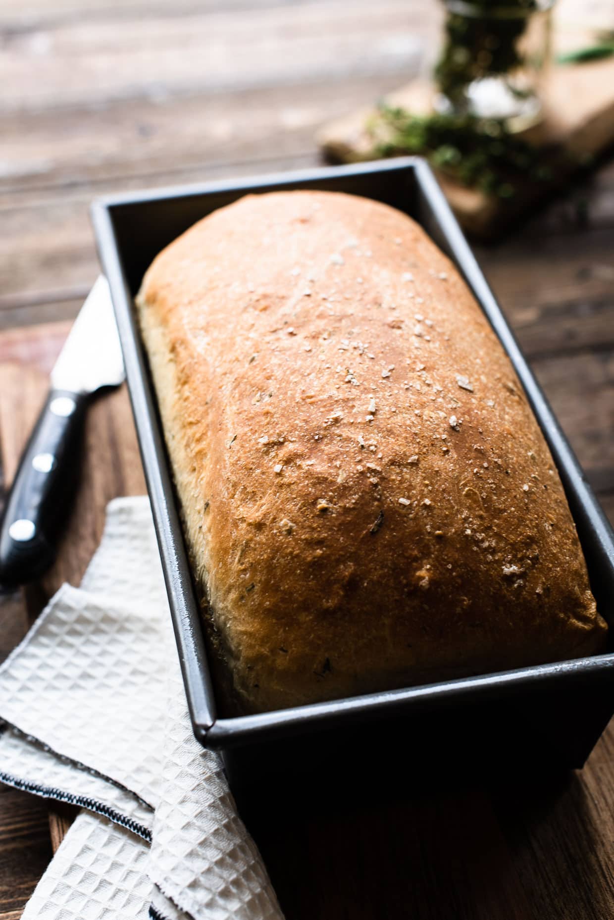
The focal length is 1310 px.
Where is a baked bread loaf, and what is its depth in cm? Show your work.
Pixel: (354, 460)
Opposite edges: (233, 206), (457, 673)
Size in the image = √((457 − 233)² + (673 − 206)²) = 518 px
Actual size ≈ 15.5 cm
Distance from the camera = focal length × actual size ÷ size in the image = 1310 × 15.5 ÷ 518 = 39.2 cm
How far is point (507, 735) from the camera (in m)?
0.381
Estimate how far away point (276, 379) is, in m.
0.406
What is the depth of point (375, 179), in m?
0.498
